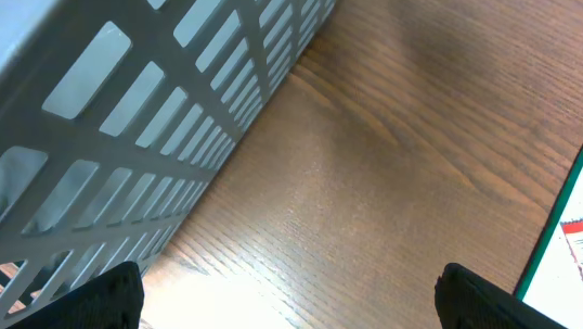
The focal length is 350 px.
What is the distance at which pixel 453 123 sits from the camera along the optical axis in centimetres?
31.2

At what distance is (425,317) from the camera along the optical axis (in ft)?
0.950

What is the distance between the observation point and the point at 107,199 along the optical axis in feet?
0.507

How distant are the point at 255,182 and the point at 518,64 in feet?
0.853

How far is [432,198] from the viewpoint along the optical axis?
303 millimetres

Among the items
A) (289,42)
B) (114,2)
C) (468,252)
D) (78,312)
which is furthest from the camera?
(468,252)

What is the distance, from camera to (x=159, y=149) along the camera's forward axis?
0.169m

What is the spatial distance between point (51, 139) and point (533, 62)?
0.369 metres

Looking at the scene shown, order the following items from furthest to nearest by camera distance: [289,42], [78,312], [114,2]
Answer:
[289,42]
[114,2]
[78,312]

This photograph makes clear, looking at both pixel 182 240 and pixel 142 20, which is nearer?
pixel 142 20

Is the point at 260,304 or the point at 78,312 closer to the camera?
the point at 78,312

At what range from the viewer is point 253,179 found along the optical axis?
0.315m

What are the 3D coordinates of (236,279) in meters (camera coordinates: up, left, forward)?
(-0.099, 0.047, 0.304)

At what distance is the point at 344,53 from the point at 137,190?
0.229 m

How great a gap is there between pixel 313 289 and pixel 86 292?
0.804 ft

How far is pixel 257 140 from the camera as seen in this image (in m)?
0.321

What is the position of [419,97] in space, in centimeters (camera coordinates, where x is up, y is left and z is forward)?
(6.1, -11.6, 31.7)

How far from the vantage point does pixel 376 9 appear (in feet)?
1.089

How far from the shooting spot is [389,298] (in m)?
0.294

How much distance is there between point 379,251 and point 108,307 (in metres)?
0.251

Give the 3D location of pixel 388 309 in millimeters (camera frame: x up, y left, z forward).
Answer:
(-120, -80, 292)

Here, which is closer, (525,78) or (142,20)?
(142,20)

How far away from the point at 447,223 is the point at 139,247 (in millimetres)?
242
